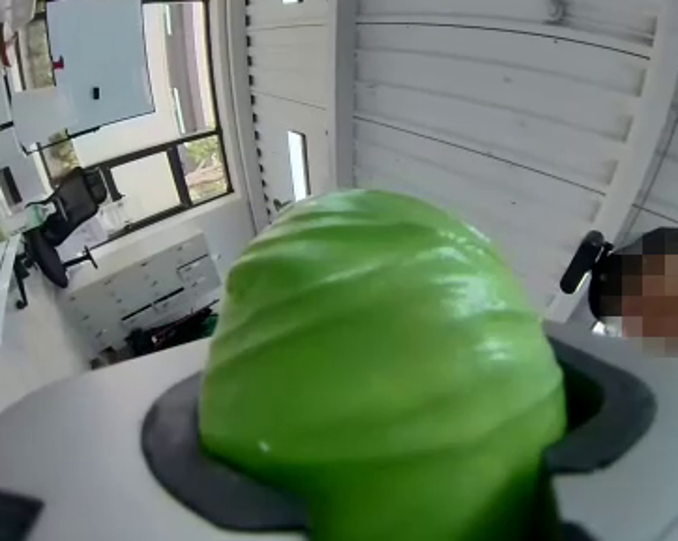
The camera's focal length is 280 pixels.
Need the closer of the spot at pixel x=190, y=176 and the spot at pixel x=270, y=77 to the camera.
spot at pixel x=270, y=77
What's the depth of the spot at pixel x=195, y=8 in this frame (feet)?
7.4
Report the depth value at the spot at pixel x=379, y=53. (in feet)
5.0
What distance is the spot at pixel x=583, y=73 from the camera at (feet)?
2.5
